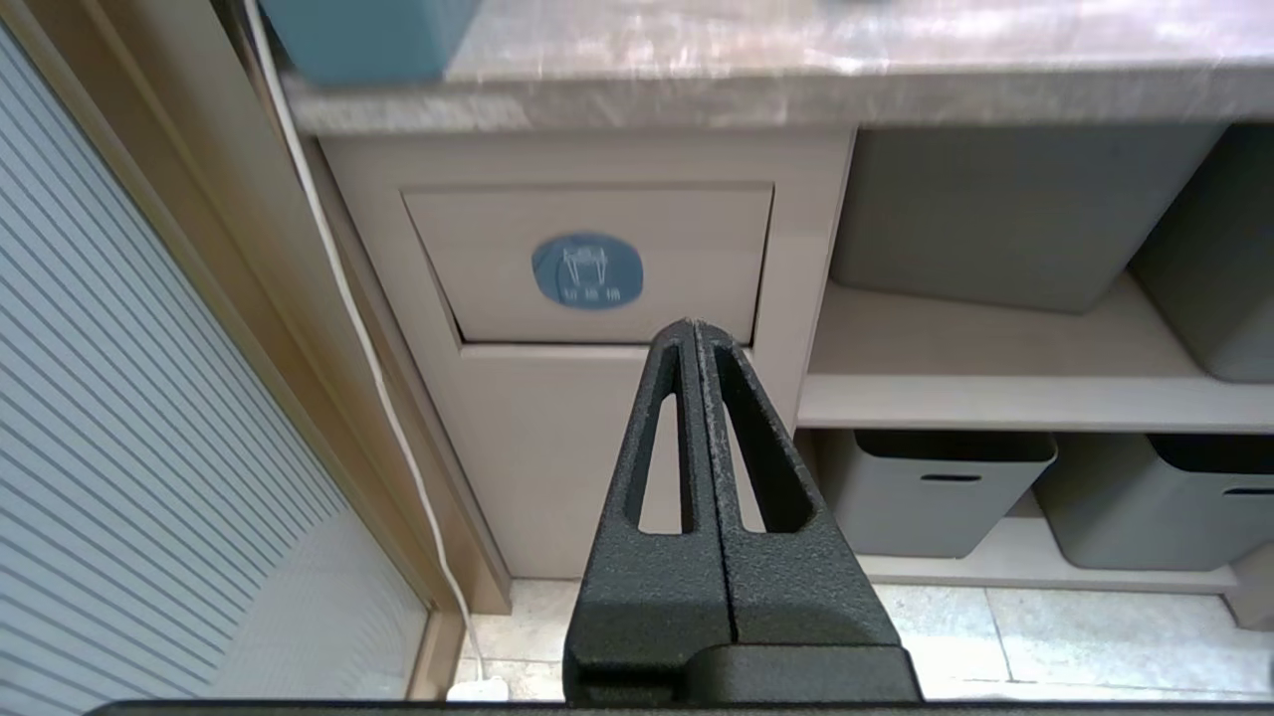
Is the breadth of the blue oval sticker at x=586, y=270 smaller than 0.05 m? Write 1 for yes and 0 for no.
0
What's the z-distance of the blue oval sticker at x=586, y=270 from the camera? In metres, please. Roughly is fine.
That's 0.60 m.
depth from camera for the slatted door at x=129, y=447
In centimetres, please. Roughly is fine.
Maybe 44 cm.
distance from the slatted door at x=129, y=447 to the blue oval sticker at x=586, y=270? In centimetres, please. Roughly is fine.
It comes to 37 cm.
